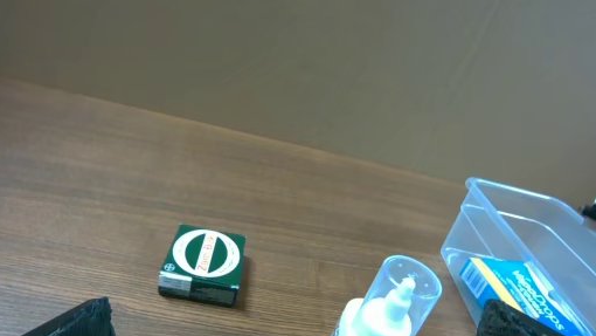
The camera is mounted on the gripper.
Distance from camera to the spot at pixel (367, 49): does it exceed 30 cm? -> Yes.
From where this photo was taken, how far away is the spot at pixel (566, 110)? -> Roughly 60.7 cm.
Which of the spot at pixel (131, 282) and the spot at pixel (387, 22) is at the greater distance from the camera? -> The spot at pixel (387, 22).
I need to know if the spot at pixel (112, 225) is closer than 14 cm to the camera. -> No.
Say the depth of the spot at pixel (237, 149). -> Roughly 55.9 cm.
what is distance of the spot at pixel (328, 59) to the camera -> Roughly 56.3 cm.
